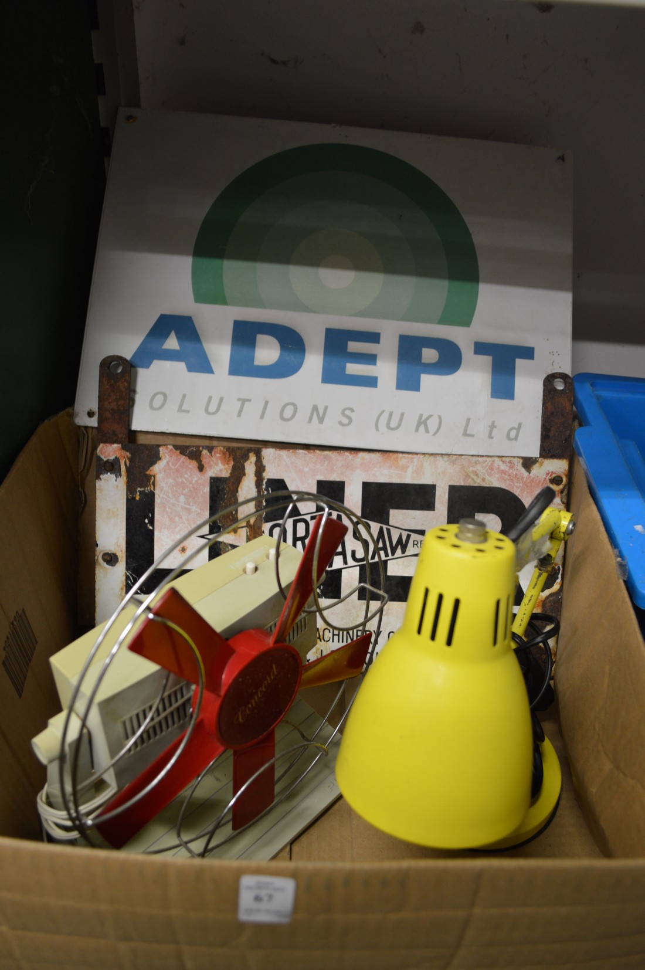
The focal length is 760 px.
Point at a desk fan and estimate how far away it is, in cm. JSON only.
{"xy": [232, 672], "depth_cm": 51.2}
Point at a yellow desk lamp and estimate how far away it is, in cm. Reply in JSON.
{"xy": [458, 695], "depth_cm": 47.5}
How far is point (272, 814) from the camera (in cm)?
61.2
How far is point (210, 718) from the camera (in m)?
0.514
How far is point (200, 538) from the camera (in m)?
0.760
